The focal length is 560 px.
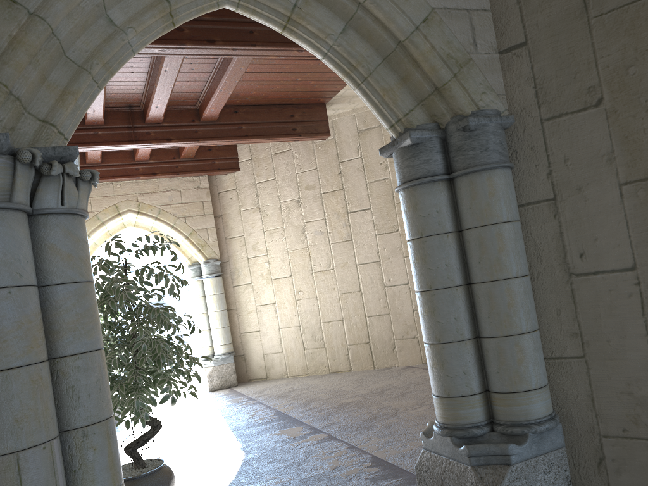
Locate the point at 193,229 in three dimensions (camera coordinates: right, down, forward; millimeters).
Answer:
(-1774, -542, 7649)

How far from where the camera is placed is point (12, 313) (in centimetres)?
161

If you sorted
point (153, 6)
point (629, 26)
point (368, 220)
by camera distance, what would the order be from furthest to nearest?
point (368, 220), point (629, 26), point (153, 6)

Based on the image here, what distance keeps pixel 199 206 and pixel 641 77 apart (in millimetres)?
6280

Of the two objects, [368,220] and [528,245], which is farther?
[368,220]

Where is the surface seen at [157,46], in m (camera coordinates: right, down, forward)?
(-1.13, -1.51, 3.80)

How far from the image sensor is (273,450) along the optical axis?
13.8 feet

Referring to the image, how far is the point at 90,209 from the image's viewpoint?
23.5 ft

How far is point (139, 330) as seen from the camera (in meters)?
2.90

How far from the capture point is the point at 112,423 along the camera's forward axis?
190cm

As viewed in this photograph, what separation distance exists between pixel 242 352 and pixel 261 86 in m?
3.74

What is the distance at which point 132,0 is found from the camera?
1.99 m

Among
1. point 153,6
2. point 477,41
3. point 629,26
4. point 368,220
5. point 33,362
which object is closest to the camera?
point 33,362

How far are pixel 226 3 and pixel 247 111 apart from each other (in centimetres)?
427

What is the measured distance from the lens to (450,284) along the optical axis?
94.0 inches

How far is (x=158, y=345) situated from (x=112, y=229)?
16.1 ft

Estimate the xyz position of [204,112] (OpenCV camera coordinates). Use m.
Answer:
(-1.27, -1.66, 5.94)

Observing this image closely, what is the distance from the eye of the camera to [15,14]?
67.0 inches

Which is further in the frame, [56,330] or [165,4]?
[165,4]

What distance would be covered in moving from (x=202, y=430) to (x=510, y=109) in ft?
13.3

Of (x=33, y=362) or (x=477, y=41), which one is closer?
(x=33, y=362)

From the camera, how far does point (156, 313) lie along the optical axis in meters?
3.00

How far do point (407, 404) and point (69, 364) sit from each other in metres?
3.64
